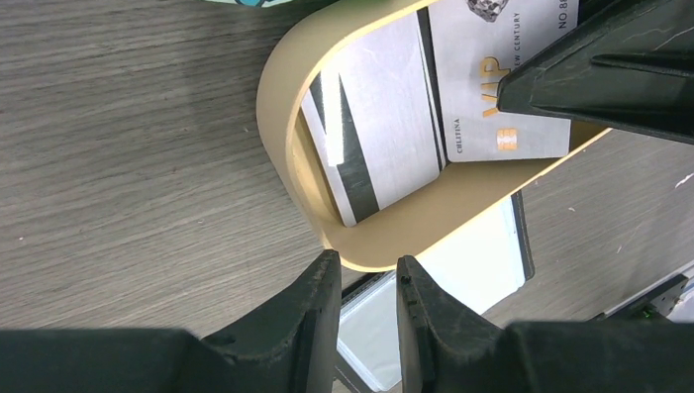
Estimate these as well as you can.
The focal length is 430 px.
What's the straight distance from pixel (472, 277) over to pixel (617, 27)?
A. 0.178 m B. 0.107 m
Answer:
A.
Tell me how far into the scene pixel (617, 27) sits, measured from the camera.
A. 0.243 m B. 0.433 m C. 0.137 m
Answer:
C.
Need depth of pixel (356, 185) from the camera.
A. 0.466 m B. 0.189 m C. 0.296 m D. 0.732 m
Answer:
B.
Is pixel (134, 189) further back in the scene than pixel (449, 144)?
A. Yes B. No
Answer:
B.
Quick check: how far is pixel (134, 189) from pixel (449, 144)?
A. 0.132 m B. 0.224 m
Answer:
A.
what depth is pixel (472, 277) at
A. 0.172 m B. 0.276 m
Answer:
B.
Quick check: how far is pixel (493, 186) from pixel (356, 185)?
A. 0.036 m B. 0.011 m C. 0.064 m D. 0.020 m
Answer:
C.
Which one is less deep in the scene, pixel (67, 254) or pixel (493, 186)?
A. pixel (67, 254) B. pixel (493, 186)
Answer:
A.
